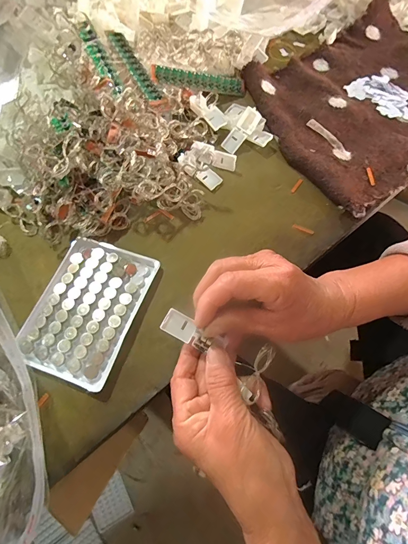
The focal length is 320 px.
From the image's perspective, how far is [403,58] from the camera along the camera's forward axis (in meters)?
0.45

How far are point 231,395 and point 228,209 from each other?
7.90 inches

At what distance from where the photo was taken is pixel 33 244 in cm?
33.6

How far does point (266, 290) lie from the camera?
8.96 inches

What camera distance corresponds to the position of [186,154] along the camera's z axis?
37.4cm

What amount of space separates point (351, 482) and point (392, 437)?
3.60 inches

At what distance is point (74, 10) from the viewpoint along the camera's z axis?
418 millimetres

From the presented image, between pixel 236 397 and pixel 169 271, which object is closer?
pixel 236 397

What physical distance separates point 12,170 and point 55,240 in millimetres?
109

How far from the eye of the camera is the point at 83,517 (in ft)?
2.21

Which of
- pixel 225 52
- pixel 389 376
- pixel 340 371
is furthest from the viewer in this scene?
pixel 340 371

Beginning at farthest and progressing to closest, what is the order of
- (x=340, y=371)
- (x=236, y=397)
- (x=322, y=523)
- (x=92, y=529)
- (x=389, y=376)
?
(x=92, y=529), (x=340, y=371), (x=389, y=376), (x=322, y=523), (x=236, y=397)

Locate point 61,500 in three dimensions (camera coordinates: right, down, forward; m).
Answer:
(-0.292, 0.466, 0.653)

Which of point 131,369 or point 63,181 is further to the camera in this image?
point 63,181

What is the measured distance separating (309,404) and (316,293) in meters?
0.27

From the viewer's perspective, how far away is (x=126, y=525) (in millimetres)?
828

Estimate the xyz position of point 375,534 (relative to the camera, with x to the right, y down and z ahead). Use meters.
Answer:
(0.112, 0.171, 0.209)

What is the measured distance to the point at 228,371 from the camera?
243 mm

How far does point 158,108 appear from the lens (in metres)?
0.36

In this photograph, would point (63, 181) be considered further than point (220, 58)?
No

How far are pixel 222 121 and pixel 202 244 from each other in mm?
166

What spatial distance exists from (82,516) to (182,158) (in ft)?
2.46

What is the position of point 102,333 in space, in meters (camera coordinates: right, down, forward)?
(-0.091, 0.055, 0.287)
